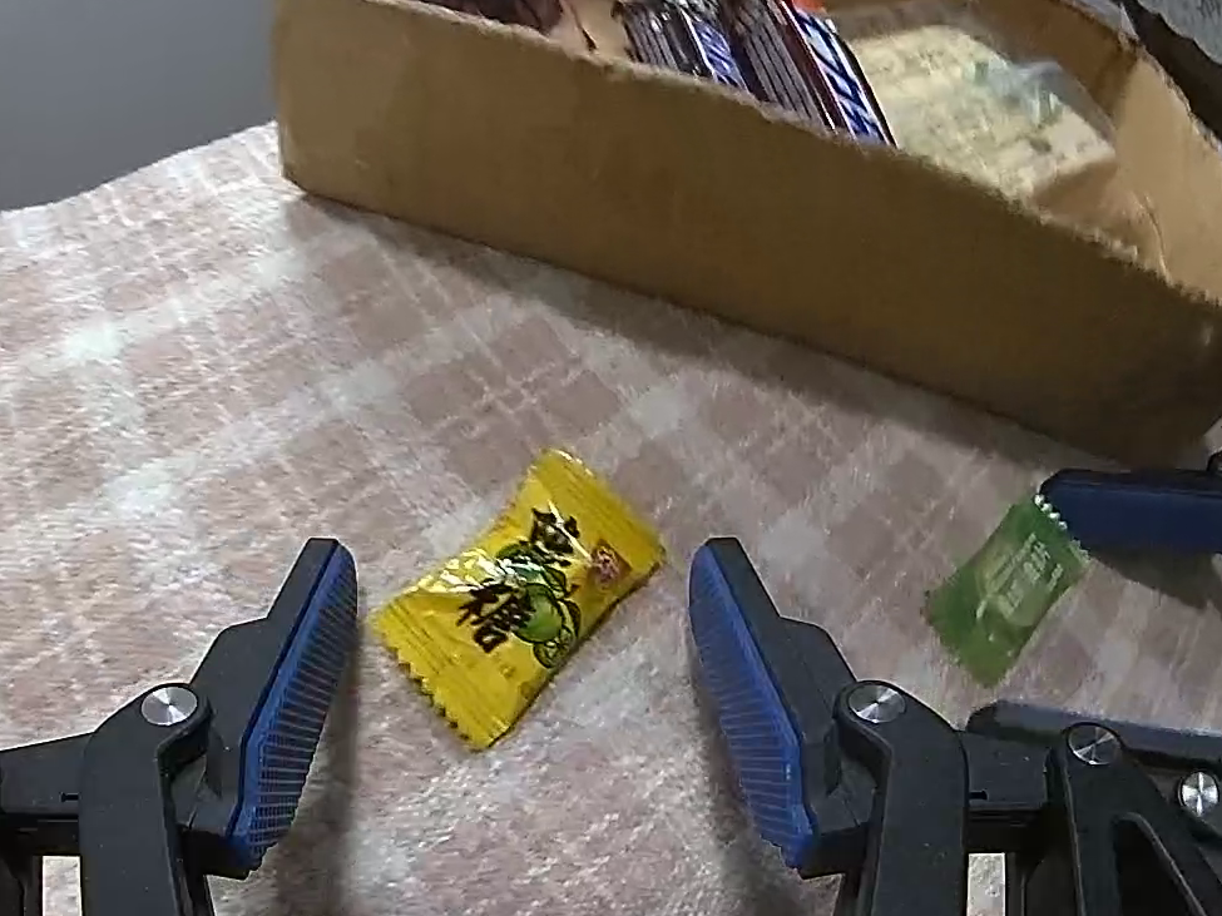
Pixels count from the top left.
With the photo rotated by one half turn, is the small green packet at [1029, 562] to the left or right of the yellow packet at [500, 612]? left
If the gripper were lined up over the small green packet at [1029, 562] but meant to reach the yellow packet at [500, 612], which way should it shift in the image, right or left? left
